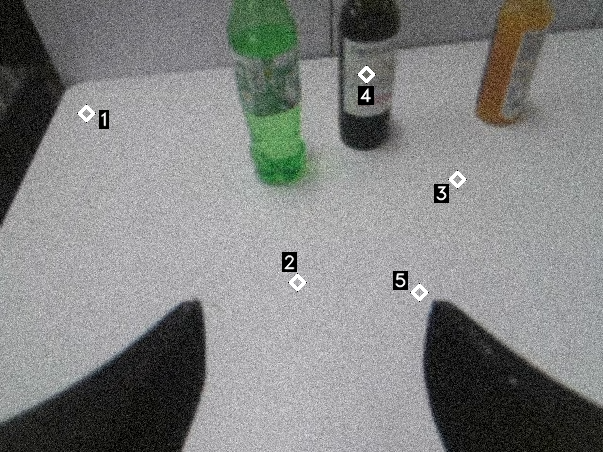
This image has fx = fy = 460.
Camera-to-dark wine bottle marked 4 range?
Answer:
0.46 m
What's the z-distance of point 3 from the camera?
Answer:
0.51 m
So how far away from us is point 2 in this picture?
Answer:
0.42 m
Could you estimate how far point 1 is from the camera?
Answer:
0.62 m
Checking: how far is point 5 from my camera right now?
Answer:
0.41 m
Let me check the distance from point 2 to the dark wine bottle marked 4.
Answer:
0.22 m
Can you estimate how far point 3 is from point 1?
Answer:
0.48 m
